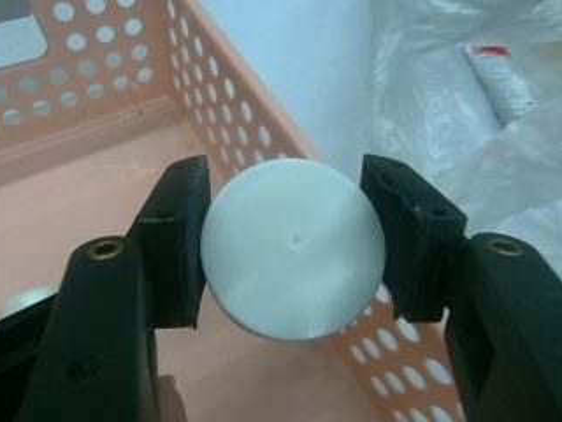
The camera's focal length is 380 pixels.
Question: Which is nearer in depth, the spot at pixel (53,150) or the plain white round lid at pixel (294,255)?
Answer: Measured from the camera, the closer of the spot at pixel (53,150) and the plain white round lid at pixel (294,255) is the plain white round lid at pixel (294,255).

Question: Is it the spot at pixel (197,180) or the spot at pixel (557,150) that's closer to the camera?
Answer: Comparing the spot at pixel (197,180) with the spot at pixel (557,150), the nearer to the camera is the spot at pixel (197,180).

Question: Which is closer to where the photo was taken from, the spot at pixel (176,27) or the spot at pixel (415,80)?
Answer: Comparing how far the spot at pixel (176,27) and the spot at pixel (415,80) are from the camera, the nearer is the spot at pixel (176,27).

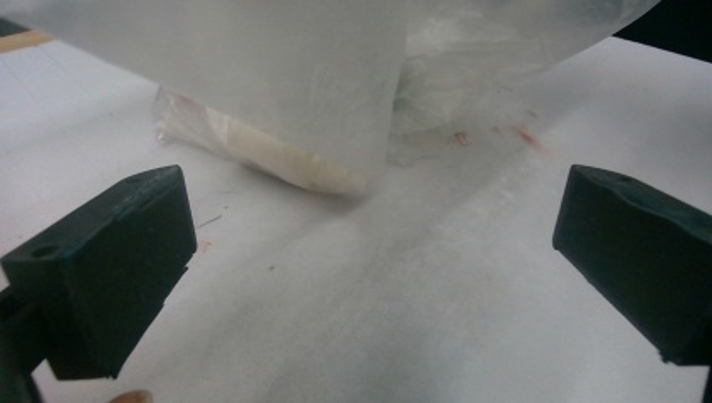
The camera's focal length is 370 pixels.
Question: Which is nearer in depth, the spot at pixel (543,229) or the spot at pixel (319,373)?
Answer: Measured from the camera, the closer of the spot at pixel (543,229) and the spot at pixel (319,373) is the spot at pixel (319,373).

Question: Is it the spot at pixel (73,224) or the spot at pixel (538,311) that's closer to the camera?
Answer: Comparing the spot at pixel (73,224) with the spot at pixel (538,311), the nearer to the camera is the spot at pixel (73,224).

Question: Which is closer to where the photo was taken from, the spot at pixel (595,239) or the spot at pixel (138,104)?
Answer: Comparing how far the spot at pixel (595,239) and the spot at pixel (138,104) are from the camera, the nearer is the spot at pixel (595,239).

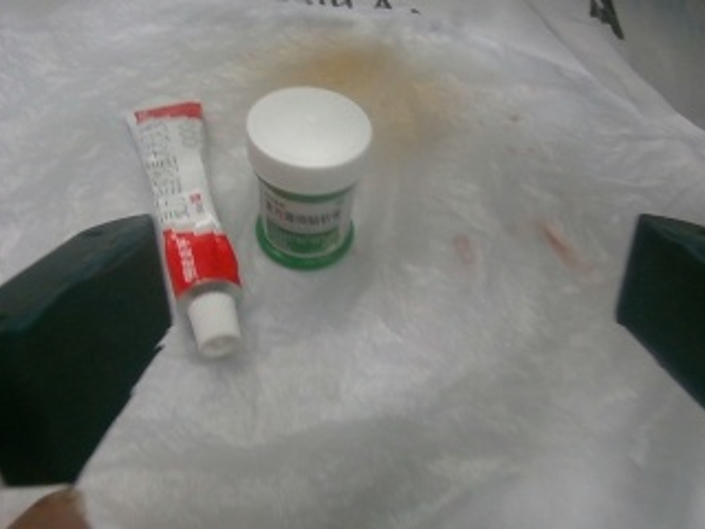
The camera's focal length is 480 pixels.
Question: Which is nearer in depth, the spot at pixel (514,225) or the small white jar at pixel (309,177)?
Answer: Measured from the camera, the closer of the spot at pixel (514,225) and the small white jar at pixel (309,177) is the small white jar at pixel (309,177).

Question: Is it the spot at pixel (494,281) or the spot at pixel (388,384) that's closer to the camera?
Answer: Comparing the spot at pixel (494,281) with the spot at pixel (388,384), the nearer to the camera is the spot at pixel (388,384).

Question: Which is closer to where the photo was taken from, the spot at pixel (267,289) or the spot at pixel (197,419)?
Answer: Comparing how far the spot at pixel (267,289) and the spot at pixel (197,419) are from the camera, the nearer is the spot at pixel (197,419).

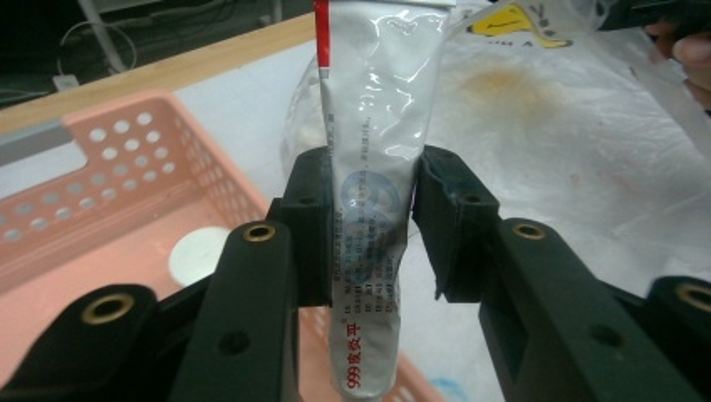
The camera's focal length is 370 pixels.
Question: Which is nearer in depth, the spot at pixel (503,273) or the tube at pixel (369,201)?
Answer: Measured from the camera, the closer of the spot at pixel (503,273) and the tube at pixel (369,201) is the spot at pixel (503,273).

Question: Is it the spot at pixel (658,151) or the spot at pixel (326,173) that's closer to the camera?
Answer: Comparing the spot at pixel (658,151) with the spot at pixel (326,173), the nearer to the camera is the spot at pixel (326,173).

Question: Which is closer to where the photo was taken from, the spot at pixel (606,106) or the spot at pixel (384,330)?
Answer: Comparing how far the spot at pixel (606,106) and the spot at pixel (384,330) are from the camera, the nearer is the spot at pixel (384,330).

